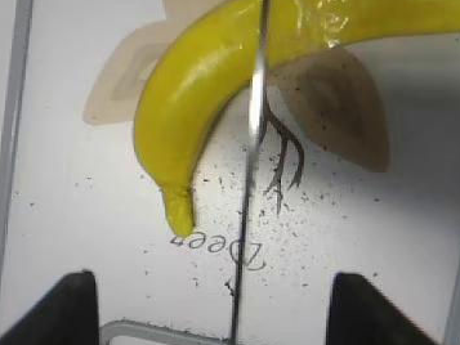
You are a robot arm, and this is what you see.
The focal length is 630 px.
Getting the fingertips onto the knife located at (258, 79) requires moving 2.1 cm to the right, 0.8 cm up and 16.2 cm forward.
